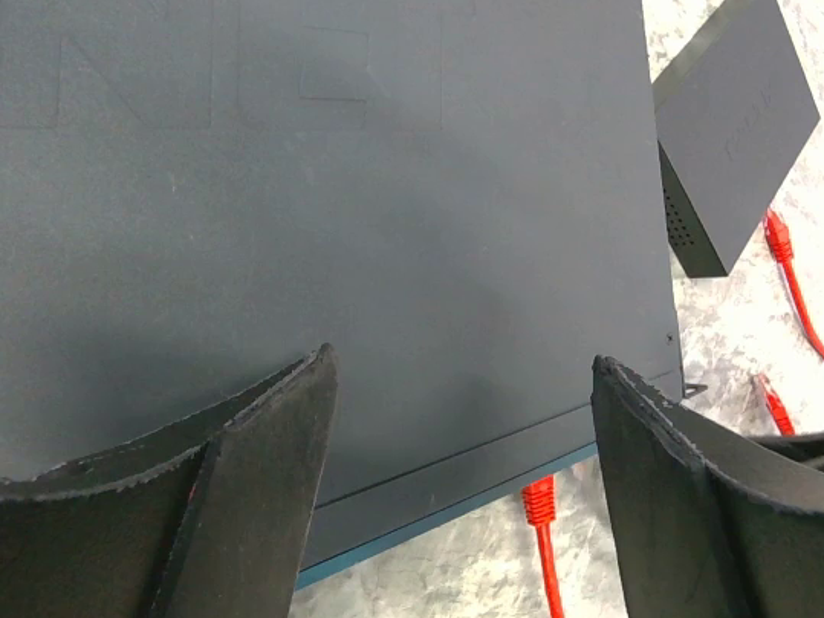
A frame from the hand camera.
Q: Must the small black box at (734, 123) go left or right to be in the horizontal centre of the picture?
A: left
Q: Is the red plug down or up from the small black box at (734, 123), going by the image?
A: down
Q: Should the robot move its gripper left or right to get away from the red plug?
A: left
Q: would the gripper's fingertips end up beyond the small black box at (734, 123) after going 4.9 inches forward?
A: No.
